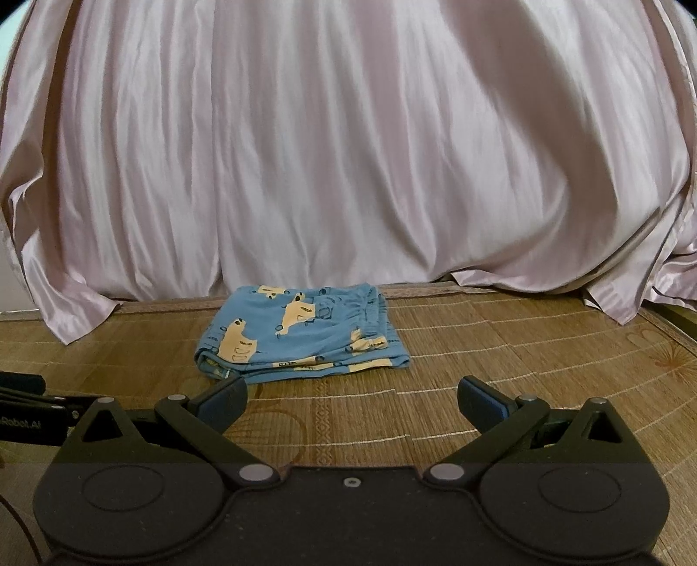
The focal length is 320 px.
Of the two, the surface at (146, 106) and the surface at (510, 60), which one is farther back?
the surface at (146, 106)
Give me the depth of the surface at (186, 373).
0.329m
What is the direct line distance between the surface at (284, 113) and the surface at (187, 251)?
0.290m
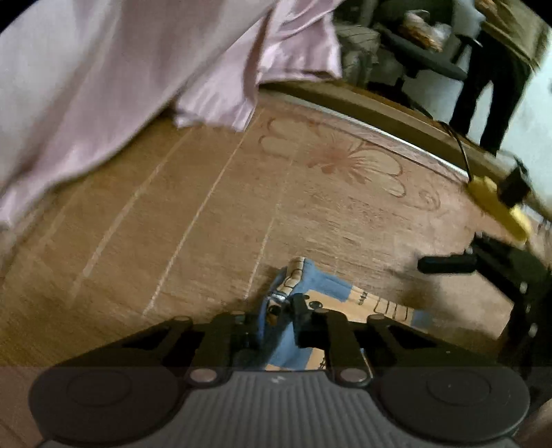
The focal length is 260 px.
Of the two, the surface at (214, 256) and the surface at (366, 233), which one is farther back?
the surface at (366, 233)
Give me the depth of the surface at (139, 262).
0.195m
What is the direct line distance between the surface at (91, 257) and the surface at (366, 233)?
0.270m
